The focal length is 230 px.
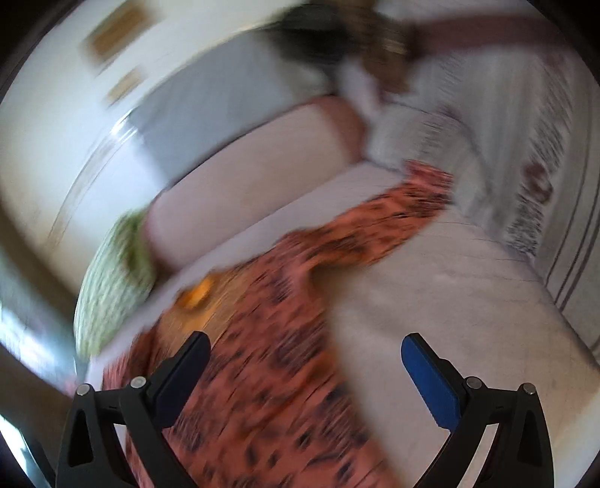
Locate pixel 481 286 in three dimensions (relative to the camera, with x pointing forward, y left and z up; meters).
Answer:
(0.223, -0.221, -0.028)

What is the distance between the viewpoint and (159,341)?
44.0cm

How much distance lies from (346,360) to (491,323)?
0.178m

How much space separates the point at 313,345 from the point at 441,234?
24.7 cm

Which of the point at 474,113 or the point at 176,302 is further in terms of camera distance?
the point at 176,302

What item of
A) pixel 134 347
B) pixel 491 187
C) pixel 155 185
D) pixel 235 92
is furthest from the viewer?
pixel 155 185

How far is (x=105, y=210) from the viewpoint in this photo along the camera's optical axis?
2.639ft

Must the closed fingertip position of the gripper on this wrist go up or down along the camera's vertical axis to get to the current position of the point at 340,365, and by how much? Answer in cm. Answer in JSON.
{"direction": "down", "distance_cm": 8.3}

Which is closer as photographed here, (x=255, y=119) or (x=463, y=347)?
(x=463, y=347)

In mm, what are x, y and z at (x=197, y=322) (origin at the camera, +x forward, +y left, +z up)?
(427, 211, -119)

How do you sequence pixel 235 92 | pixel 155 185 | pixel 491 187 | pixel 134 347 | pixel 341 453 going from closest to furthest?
pixel 341 453
pixel 491 187
pixel 134 347
pixel 235 92
pixel 155 185

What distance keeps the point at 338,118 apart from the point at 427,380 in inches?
27.63

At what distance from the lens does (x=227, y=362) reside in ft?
1.022

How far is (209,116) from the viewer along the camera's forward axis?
23.74 inches

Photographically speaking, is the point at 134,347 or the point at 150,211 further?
the point at 150,211

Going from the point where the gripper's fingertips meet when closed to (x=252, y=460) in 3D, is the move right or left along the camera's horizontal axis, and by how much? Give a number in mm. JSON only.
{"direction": "left", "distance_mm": 57}

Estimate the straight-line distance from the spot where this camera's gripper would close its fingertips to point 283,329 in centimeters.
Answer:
18.7

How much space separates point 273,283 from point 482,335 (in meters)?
0.322

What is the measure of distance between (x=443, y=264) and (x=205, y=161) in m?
0.716

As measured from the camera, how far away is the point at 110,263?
0.567 m

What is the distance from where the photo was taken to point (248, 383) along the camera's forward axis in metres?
0.265

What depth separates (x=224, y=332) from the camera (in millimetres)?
370

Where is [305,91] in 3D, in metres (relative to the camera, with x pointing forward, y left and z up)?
(0.587, -0.011, 0.544)

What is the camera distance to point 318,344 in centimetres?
27.0

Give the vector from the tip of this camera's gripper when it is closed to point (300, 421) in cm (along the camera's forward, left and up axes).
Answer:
(8.2, 0.3, -13.5)

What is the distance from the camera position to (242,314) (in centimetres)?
38.1

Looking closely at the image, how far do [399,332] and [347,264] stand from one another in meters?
0.138
